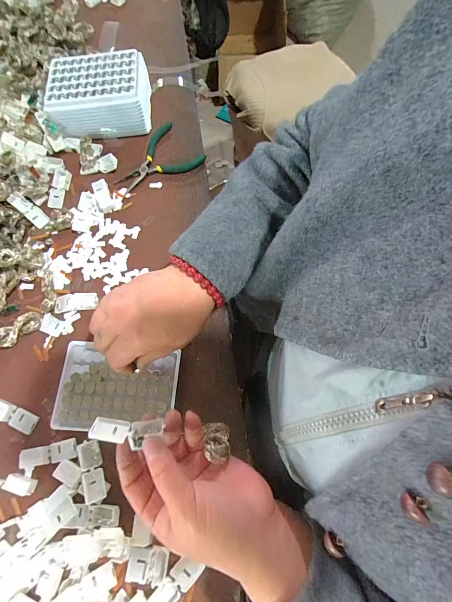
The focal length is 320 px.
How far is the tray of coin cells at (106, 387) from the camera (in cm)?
34.6
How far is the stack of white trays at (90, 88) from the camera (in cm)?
45.1
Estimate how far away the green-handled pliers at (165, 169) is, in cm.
44.3
